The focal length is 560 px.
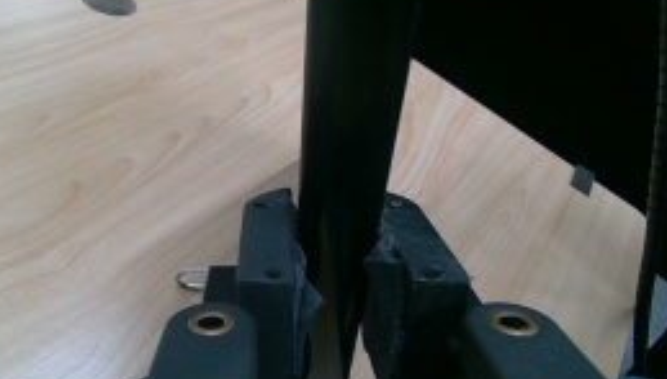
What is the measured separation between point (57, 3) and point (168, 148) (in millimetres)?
189

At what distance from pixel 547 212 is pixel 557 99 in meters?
0.339

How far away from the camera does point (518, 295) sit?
43.0 centimetres

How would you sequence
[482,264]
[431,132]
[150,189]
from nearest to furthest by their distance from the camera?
1. [150,189]
2. [482,264]
3. [431,132]

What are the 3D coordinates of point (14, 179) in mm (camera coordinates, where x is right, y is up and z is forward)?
(-193, 7, 320)

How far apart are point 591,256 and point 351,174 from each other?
1.559ft

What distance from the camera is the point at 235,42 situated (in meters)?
0.530

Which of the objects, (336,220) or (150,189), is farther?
(150,189)

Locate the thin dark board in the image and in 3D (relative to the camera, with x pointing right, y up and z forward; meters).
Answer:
[356, 76], at (0.003, 0.015, 0.077)

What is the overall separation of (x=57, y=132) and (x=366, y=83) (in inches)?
13.46

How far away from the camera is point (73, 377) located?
25.3 centimetres

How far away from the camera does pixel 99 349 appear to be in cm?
26.8

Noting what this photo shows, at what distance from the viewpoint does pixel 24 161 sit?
0.333 m

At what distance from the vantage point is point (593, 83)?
2.566 ft

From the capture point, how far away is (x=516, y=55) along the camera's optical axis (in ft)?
2.674

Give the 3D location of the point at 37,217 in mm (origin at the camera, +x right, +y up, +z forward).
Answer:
(-172, -16, 307)

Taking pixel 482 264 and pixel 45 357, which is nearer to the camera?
pixel 45 357

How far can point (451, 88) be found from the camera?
0.627m

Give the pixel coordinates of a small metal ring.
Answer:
[191,277]
